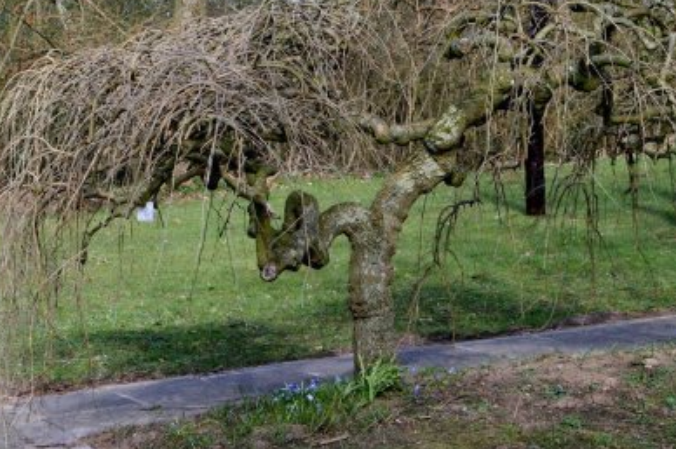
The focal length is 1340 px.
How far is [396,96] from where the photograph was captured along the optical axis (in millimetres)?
8138

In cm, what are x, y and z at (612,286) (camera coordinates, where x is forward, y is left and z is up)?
(1426, -289, -65)

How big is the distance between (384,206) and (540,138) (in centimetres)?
150

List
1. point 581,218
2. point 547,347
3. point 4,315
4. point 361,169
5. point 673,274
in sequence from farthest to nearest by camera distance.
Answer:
1. point 581,218
2. point 673,274
3. point 547,347
4. point 361,169
5. point 4,315

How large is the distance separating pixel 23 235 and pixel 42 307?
61 centimetres

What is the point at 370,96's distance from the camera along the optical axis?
8.08m

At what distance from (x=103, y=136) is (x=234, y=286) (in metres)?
7.96

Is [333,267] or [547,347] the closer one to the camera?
[547,347]

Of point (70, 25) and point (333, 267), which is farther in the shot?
point (70, 25)

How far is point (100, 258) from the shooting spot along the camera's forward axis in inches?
306

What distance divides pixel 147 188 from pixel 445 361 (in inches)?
161

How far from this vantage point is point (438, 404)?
8275 millimetres

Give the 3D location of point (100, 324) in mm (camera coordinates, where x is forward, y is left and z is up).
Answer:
(13214, 2360, -995)

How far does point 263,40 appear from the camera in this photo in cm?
765

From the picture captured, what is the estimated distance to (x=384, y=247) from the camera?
320 inches

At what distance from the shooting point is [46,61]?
7.62 m

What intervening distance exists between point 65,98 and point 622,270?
9.16m

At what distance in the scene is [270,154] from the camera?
23.0 feet

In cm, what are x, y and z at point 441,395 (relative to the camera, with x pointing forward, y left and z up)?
(849, -65, -108)

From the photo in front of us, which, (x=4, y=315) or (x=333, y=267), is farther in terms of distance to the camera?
(x=333, y=267)

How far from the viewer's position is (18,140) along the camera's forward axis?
7025 mm

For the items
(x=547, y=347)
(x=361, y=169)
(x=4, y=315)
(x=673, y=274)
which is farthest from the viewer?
(x=673, y=274)

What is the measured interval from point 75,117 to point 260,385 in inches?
143
